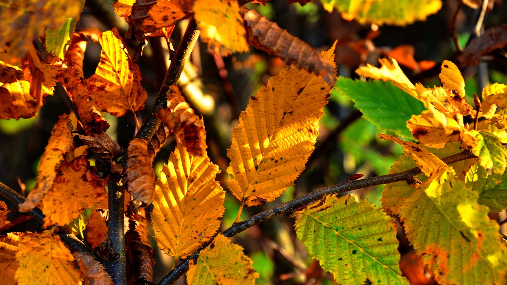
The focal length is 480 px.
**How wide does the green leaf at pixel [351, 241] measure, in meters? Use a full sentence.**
Edge to edge, the green leaf at pixel [351, 241] spans 0.038 m.

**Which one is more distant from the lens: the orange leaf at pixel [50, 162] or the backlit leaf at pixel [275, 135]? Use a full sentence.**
Of the pair the orange leaf at pixel [50, 162] and the backlit leaf at pixel [275, 135], the one farther out is the backlit leaf.

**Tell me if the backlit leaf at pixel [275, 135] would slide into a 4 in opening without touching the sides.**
yes

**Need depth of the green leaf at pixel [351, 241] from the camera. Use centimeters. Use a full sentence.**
The green leaf at pixel [351, 241] lies at roughly 23.6 cm from the camera.

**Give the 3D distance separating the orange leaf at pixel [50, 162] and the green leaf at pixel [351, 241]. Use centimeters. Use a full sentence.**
The orange leaf at pixel [50, 162] and the green leaf at pixel [351, 241] sit about 14.2 cm from each other.

